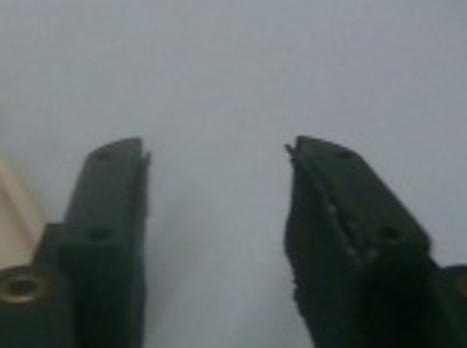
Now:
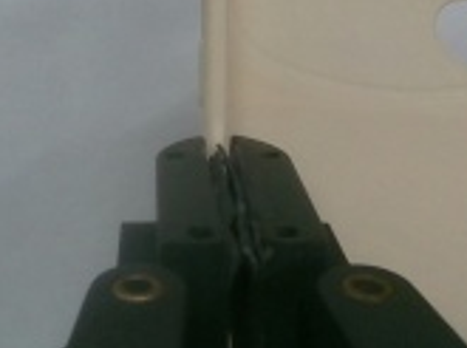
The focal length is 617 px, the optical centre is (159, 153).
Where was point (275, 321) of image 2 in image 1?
on the gripper
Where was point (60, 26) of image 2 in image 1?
out of view
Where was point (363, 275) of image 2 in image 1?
on the gripper
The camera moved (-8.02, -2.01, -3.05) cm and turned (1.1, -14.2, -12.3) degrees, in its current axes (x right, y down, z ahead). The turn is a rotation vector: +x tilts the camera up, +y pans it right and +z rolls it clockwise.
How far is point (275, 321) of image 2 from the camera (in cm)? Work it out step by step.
Match in image 1: it moves with the camera, so can't triangulate
Depth by eye ≈ 7.0 cm
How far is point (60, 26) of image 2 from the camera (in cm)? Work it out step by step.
Match in image 1: out of view, so can't triangulate
Depth by eye ≈ 19.2 cm
